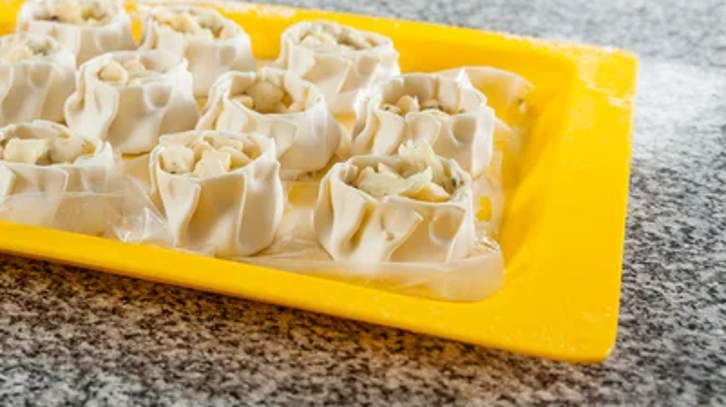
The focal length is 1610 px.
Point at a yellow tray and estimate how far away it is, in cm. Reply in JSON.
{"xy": [533, 234], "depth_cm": 51.8}
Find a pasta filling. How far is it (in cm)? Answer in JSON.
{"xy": [38, 149], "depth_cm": 54.4}
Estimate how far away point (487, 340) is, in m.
0.461
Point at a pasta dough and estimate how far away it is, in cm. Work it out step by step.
Pixel: (395, 208)
Endpoints: (315, 210), (471, 207)
Size in the image = sqrt((471 - 315)^2 + (210 - 207)^2) = 156 px
Actual size ≈ 5.0 cm
Distance from the camera = focal length * actual size / size in the image = 1610 * 5.0 / 156 = 51.6 cm
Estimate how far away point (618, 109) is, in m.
0.598
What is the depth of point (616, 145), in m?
0.569
